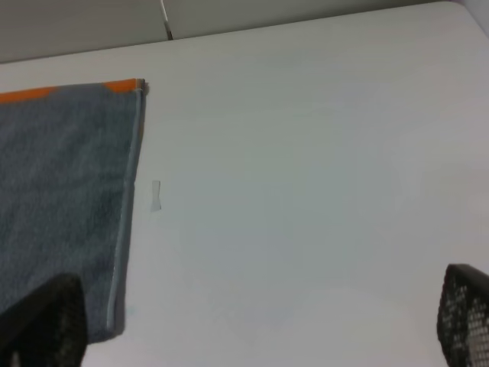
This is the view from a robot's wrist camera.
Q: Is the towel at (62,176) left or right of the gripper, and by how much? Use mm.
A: 188 mm to the left.
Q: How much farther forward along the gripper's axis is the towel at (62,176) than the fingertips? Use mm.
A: 373 mm or so.
